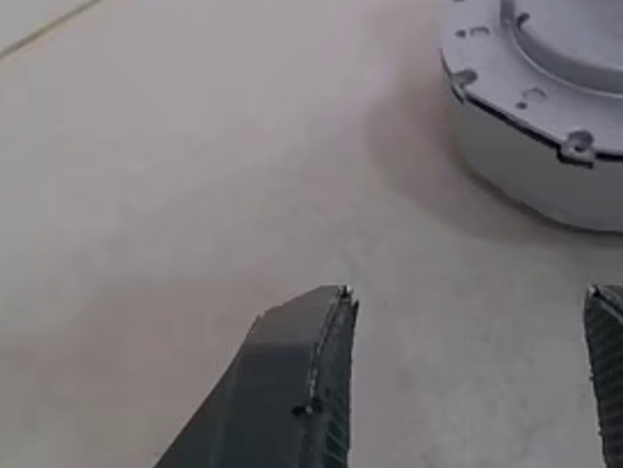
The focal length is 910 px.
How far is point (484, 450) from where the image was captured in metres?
0.180

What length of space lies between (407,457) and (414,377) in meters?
0.019

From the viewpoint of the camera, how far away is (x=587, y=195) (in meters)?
0.204

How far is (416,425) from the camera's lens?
186mm

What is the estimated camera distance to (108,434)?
19.8 centimetres

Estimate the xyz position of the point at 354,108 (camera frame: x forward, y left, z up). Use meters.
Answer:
(0.256, -0.013, 0.036)

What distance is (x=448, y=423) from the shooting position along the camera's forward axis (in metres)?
0.185

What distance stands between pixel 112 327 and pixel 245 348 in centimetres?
14.2

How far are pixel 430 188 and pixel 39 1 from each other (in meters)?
0.162

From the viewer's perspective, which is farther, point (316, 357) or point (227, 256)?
point (227, 256)

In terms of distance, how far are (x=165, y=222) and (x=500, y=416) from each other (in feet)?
0.336

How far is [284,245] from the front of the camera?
0.226 metres

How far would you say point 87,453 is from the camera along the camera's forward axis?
7.70 inches

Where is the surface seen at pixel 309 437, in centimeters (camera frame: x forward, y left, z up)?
(7.0, 0.0, -1.6)

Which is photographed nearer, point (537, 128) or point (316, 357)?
point (316, 357)

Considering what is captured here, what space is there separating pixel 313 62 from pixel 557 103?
9.0 cm

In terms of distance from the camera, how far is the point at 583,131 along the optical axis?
0.647 ft

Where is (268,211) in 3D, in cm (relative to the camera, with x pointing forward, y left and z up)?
(23.5, 1.1, 0.6)

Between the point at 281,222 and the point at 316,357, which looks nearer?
the point at 316,357

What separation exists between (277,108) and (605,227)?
0.331ft

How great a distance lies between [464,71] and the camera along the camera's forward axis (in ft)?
0.719
